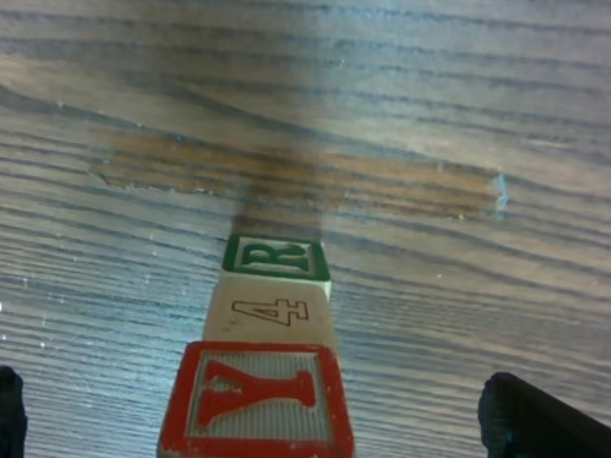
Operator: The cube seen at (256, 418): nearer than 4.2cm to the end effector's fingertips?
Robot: Yep
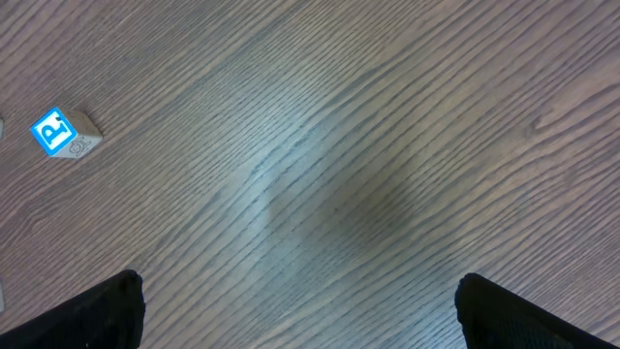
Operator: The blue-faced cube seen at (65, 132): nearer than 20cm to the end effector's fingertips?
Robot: Nope
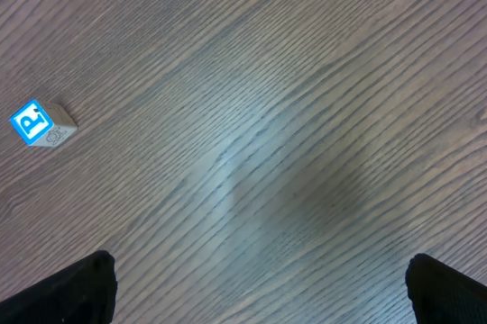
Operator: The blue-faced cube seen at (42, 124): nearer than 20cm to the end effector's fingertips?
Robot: Nope
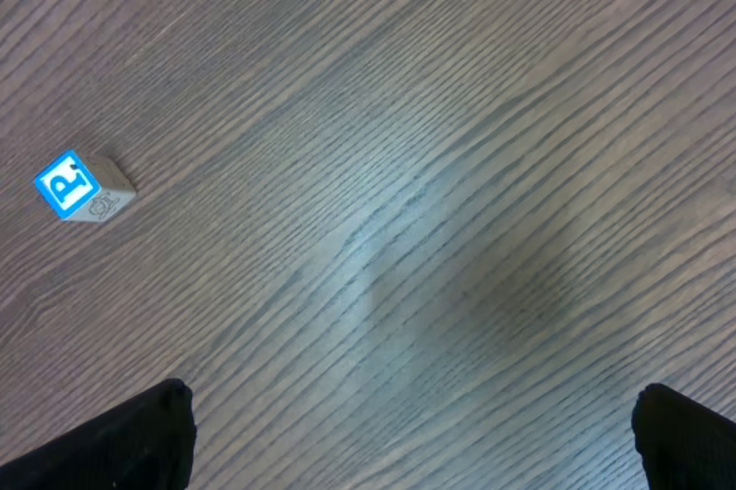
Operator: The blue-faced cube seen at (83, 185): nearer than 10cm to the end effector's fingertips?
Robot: Nope
